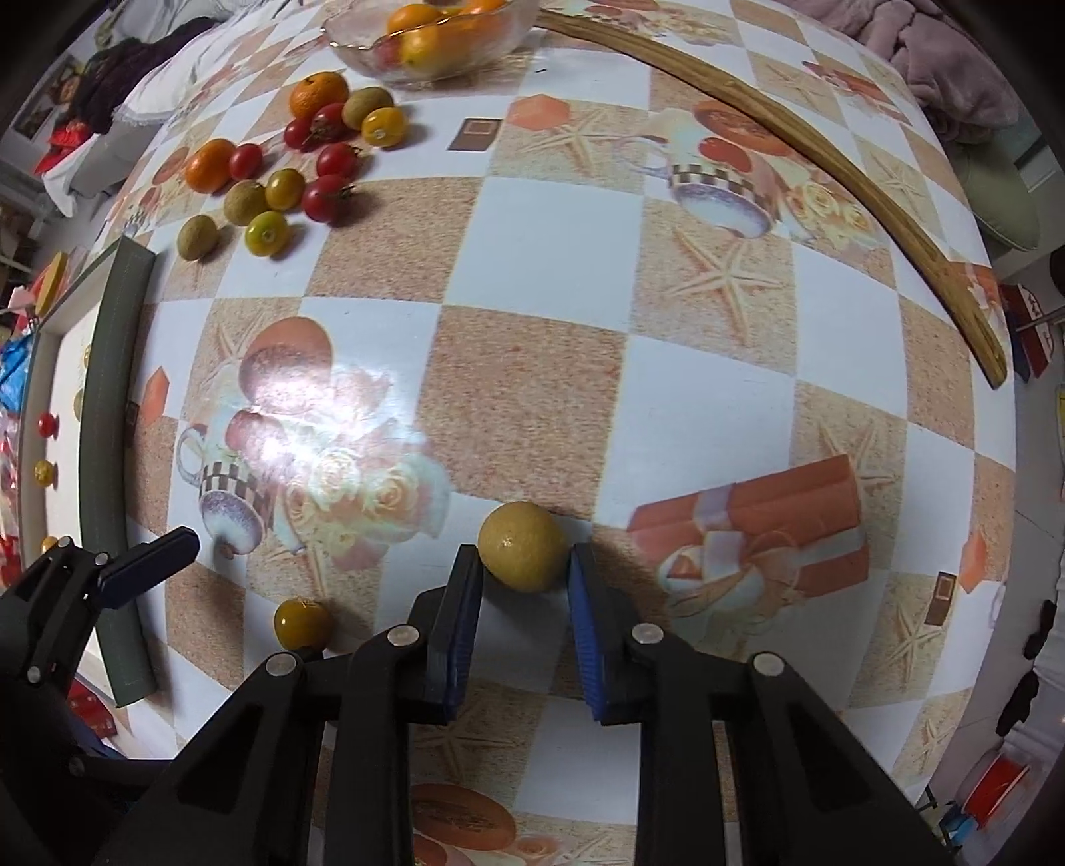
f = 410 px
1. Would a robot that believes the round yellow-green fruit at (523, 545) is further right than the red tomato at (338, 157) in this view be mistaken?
no
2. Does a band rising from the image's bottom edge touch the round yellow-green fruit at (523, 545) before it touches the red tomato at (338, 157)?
yes
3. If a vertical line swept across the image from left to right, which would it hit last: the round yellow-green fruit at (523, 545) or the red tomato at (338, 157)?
the round yellow-green fruit
